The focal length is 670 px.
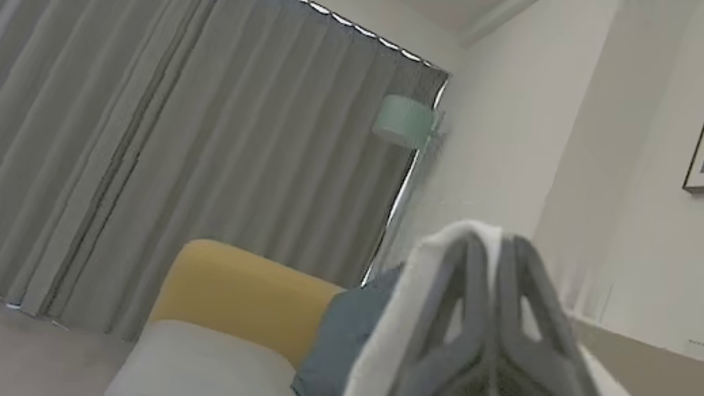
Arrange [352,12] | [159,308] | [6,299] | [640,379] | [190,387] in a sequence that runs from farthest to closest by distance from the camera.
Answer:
[352,12], [6,299], [159,308], [190,387], [640,379]

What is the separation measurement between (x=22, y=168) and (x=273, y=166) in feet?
3.922

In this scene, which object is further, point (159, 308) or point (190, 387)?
point (159, 308)

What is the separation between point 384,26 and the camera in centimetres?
395.6

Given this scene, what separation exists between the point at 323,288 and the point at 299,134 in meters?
1.176

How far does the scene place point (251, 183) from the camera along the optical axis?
3.821 m

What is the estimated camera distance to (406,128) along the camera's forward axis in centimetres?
338.9

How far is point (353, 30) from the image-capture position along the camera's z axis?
3966 millimetres

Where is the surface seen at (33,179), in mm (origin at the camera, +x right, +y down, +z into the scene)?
(-1541, -90, 3613)

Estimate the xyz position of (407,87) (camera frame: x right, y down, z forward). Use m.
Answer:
(0.339, -0.667, 4.019)

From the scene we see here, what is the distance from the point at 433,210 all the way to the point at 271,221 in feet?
3.387

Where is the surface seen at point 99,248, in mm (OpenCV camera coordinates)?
(-1251, 259, 3662)

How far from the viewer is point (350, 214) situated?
12.841 ft

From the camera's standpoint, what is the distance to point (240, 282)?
114.53 inches

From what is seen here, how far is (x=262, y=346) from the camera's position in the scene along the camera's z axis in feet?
9.447

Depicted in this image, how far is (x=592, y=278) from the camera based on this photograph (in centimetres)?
200.4

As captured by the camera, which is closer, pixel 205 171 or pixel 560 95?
pixel 560 95

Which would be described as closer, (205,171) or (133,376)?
(133,376)

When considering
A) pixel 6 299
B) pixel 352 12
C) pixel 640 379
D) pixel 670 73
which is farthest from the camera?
pixel 352 12

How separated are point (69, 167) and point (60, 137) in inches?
6.18

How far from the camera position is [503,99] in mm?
2871

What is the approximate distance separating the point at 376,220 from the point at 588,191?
1.994 m

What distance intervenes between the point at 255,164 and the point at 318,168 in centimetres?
33.8
